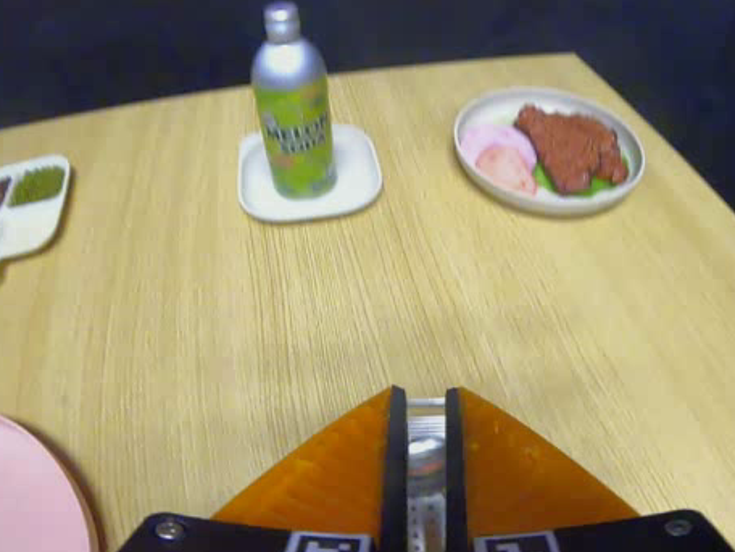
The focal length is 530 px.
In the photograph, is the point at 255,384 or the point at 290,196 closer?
the point at 255,384

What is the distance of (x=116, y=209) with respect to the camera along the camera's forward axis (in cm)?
51.6

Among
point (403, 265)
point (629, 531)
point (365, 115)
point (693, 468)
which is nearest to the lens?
point (629, 531)

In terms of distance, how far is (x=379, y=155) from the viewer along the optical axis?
0.551 meters

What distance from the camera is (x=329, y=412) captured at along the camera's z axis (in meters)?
0.366

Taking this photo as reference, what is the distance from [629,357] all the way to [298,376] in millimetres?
251

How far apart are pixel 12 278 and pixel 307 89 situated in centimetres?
36.7

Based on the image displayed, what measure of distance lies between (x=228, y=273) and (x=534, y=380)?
0.891 feet

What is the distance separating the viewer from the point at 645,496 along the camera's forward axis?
29.8 cm

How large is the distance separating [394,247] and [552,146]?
0.691 ft

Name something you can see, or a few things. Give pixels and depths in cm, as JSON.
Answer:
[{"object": "pale wood-grain table", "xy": [158, 341], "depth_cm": 40.9}, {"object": "small white tray", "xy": [355, 179], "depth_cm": 51.9}, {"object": "silver bottle", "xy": [290, 104], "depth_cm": 40.3}]

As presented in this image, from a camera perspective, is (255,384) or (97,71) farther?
(97,71)

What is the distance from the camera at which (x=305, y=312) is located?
1.394 ft

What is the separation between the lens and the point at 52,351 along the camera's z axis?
40.0 cm

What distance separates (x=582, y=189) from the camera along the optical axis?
1.559ft

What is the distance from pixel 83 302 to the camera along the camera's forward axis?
1.426 feet

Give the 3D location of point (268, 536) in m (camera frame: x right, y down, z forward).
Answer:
(-0.018, 0.051, 0.078)

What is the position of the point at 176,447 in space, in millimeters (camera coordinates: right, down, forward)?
(-139, 147, 349)
